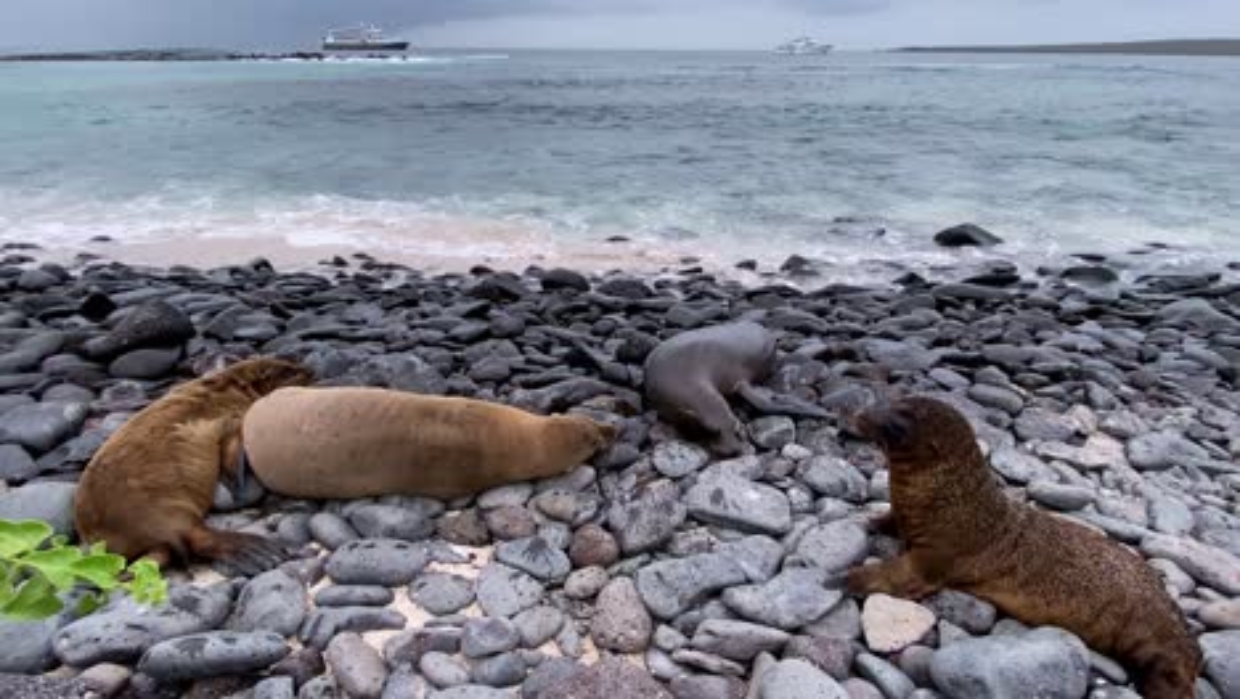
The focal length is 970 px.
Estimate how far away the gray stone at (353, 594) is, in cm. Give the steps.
Opposite edges: (313, 596), (393, 596)
Real size ≈ 28.8 cm
Size in pixels = 393 − 313 = 80 px
Depth = focal length × real size / size in pixels = 970 × 28.8 / 80 = 349.2 cm
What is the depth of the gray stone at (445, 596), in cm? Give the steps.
Opposite edges: (408, 590), (474, 596)
Real size ≈ 24.3 cm
Size in pixels = √((474 − 408)² + (596 − 590)²) = 66 px
Depth = focal length × real size / size in pixels = 970 × 24.3 / 66 = 357.1 cm
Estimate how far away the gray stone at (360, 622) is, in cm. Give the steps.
Opposite edges: (301, 637), (399, 612)
Real size ≈ 35.3 cm
Size in pixels = √((399 − 301)² + (637 − 612)²) = 101 px
Depth = focal length × real size / size in pixels = 970 × 35.3 / 101 = 339.0 cm
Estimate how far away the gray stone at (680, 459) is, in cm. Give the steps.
Opposite edges: (650, 459), (709, 459)
Real size ≈ 27.4 cm
Size in pixels = 709 − 650 = 59 px
Depth = focal length × real size / size in pixels = 970 × 27.4 / 59 = 450.5 cm
